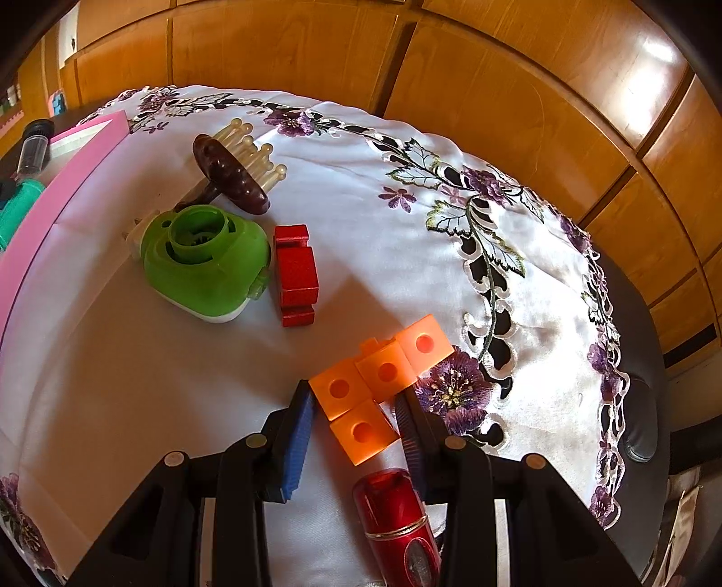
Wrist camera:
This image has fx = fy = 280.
the orange blocks at <375, 384> distance from lens - 10.6 cm
front-most of the tablecloth at <181, 407>, point <331, 127> - the tablecloth at <181, 407>
point <247, 153> camera depth - 12.3 cm
camera depth of point <160, 194> - 14.7 cm
line length the orange blocks at <375, 384> to the tablecloth at <181, 407> - 8.6 cm
nearest pick (point <177, 187>, point <240, 156>) - point <240, 156>
point <331, 127> / point <210, 159> distance - 17.2 cm
point <512, 380> distance to camera - 14.8 cm
